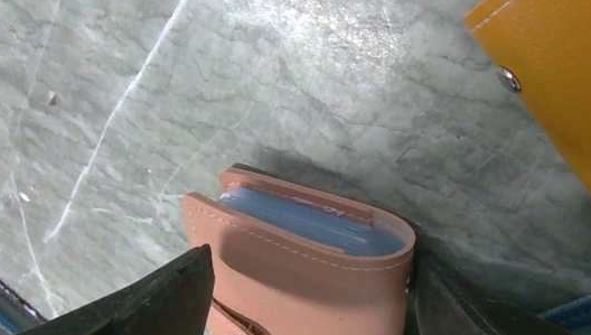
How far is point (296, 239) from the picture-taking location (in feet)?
0.443

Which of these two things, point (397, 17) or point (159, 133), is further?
point (159, 133)

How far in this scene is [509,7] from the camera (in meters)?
0.087

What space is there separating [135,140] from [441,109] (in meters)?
0.128

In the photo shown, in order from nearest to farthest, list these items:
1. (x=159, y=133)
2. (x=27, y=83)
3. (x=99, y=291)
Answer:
(x=159, y=133) < (x=27, y=83) < (x=99, y=291)

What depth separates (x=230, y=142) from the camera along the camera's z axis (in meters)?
0.171

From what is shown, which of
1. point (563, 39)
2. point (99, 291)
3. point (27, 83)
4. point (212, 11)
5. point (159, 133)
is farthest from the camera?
point (99, 291)

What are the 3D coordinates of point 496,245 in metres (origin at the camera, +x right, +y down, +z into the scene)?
(0.056, 0.022, 0.131)

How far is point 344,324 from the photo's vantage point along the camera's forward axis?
140 millimetres

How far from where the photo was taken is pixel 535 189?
11.8 centimetres

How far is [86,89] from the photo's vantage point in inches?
7.97

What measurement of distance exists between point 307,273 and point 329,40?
0.064 metres

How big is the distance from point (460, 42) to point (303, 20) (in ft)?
0.141

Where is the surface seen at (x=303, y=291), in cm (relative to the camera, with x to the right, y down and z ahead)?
(0.3, 3.6, 14.0)

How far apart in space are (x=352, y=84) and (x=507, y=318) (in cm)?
7.4

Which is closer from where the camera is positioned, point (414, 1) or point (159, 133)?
point (414, 1)

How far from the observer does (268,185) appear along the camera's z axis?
16.4 cm

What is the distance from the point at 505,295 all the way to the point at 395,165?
0.051m

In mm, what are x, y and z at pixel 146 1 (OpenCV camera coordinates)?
(-47, -53, 162)

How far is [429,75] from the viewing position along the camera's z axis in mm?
120

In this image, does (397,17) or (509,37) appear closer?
(509,37)

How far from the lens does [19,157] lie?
0.265 metres
